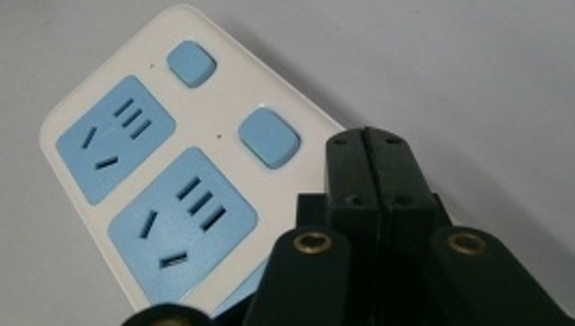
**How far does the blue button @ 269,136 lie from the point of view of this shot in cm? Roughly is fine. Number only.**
13

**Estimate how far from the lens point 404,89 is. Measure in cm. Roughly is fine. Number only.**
15

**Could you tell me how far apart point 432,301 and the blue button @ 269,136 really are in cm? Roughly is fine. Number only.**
7

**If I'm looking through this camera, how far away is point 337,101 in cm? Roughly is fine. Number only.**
16

